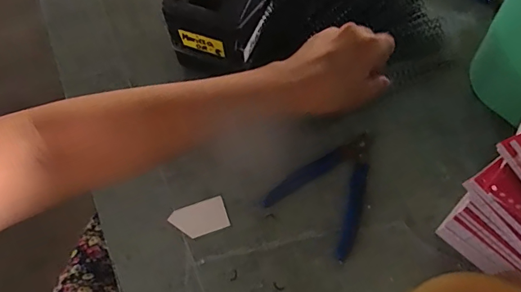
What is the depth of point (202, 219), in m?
0.39
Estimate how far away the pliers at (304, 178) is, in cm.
39.2
